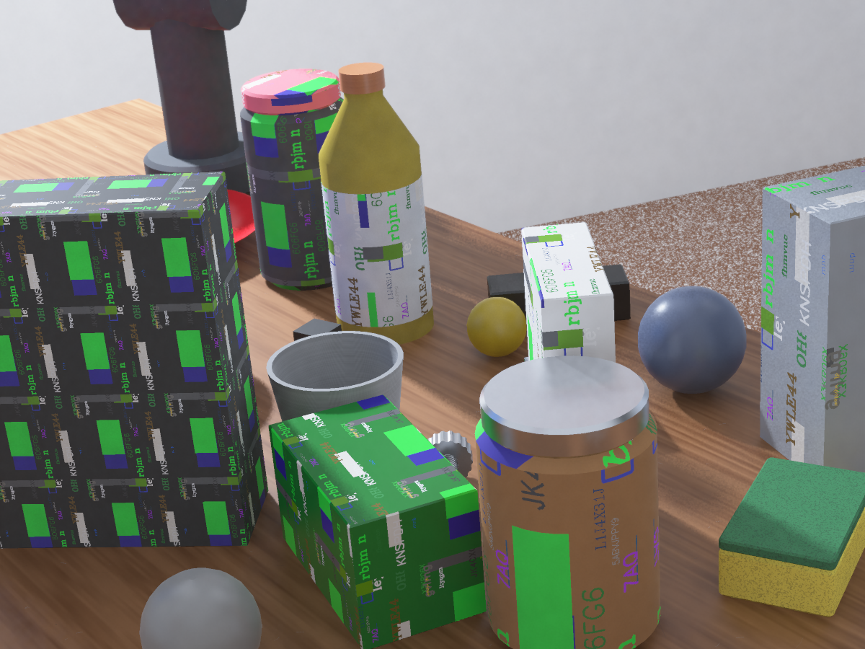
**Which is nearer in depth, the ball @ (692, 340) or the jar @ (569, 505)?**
The jar

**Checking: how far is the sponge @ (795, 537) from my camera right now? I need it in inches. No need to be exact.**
30 inches

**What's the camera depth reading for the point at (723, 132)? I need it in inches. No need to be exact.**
153 inches

